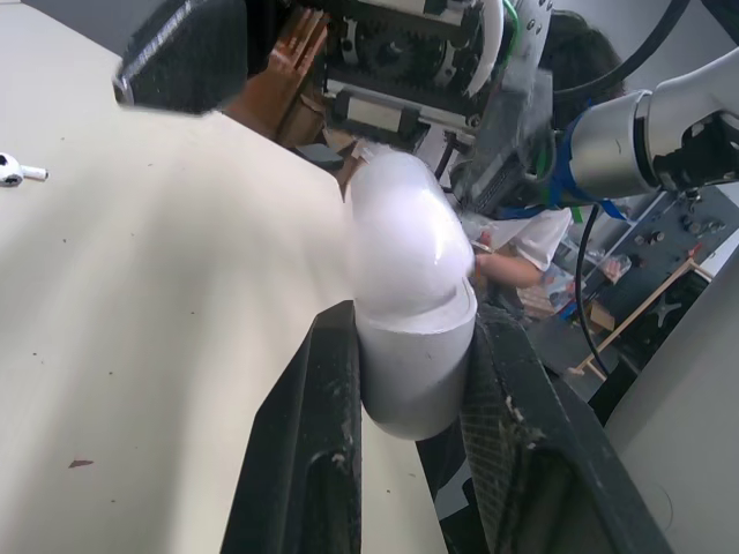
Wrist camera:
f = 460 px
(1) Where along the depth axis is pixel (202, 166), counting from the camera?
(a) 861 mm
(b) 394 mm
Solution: b
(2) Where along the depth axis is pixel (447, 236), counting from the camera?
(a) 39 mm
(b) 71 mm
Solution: b
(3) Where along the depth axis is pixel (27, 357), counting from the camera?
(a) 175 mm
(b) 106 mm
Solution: a
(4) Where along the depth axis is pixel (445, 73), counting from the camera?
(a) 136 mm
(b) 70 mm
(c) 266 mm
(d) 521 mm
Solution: a
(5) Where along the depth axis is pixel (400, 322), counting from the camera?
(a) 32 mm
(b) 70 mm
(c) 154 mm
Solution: b
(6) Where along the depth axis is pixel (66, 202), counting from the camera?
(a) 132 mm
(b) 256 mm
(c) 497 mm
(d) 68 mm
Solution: b
